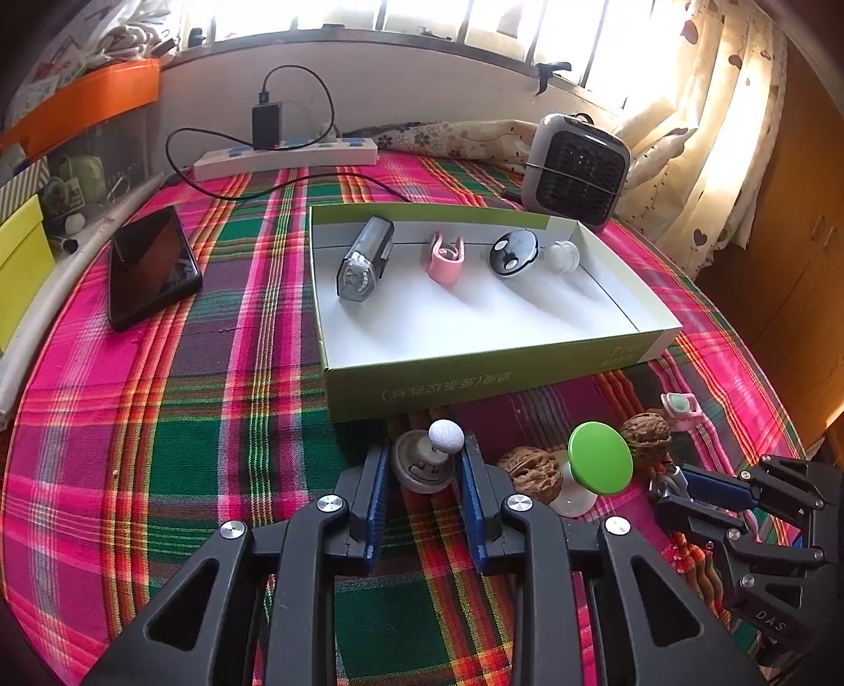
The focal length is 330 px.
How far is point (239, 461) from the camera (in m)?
0.115
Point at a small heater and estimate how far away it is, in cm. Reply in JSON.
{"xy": [575, 172], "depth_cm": 28.8}
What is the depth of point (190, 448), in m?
0.112
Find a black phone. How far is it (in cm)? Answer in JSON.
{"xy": [153, 270], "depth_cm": 16.7}
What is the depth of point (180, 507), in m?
0.095
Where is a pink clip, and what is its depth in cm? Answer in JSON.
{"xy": [447, 258], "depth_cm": 21.7}
